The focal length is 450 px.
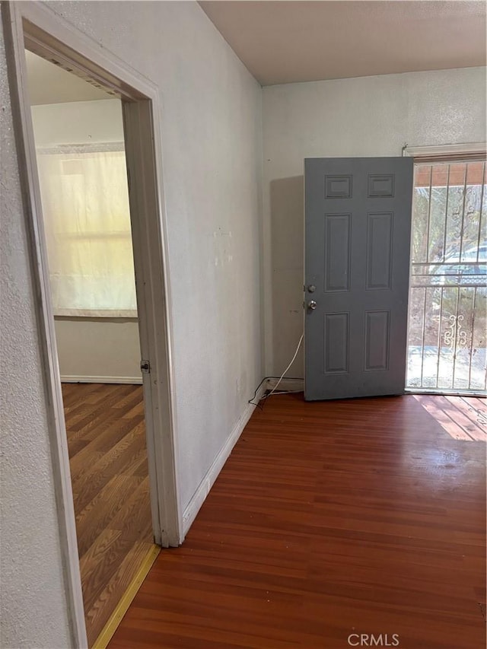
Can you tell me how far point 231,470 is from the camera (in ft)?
9.14

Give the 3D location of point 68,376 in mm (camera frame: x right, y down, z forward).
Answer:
(-1773, 525, 4578)

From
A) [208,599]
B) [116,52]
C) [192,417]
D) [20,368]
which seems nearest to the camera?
[20,368]

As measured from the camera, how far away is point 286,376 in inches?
165

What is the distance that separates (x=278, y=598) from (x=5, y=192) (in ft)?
5.74

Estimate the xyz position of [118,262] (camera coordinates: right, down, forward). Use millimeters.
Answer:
(-1169, -583, 4211)

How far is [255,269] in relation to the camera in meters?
3.78

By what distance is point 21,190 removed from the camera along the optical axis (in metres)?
1.07

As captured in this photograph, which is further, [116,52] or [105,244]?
[105,244]

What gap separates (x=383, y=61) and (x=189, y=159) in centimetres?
201

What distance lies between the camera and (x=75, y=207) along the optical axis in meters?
4.18

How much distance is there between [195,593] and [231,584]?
0.15 metres

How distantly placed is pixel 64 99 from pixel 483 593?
4.52 meters

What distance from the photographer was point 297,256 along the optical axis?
3.99 meters

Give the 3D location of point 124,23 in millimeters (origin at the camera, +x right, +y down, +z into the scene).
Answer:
(-413, -1045, 1563)

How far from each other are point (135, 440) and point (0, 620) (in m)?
2.25

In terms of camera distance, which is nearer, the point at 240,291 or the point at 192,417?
the point at 192,417

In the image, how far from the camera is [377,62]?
3305 millimetres

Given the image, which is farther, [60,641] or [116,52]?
[116,52]

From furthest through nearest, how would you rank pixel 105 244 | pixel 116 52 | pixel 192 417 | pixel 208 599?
1. pixel 105 244
2. pixel 192 417
3. pixel 208 599
4. pixel 116 52

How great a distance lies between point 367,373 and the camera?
3869 millimetres

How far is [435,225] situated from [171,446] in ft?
9.82

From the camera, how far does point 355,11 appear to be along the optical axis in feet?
8.05
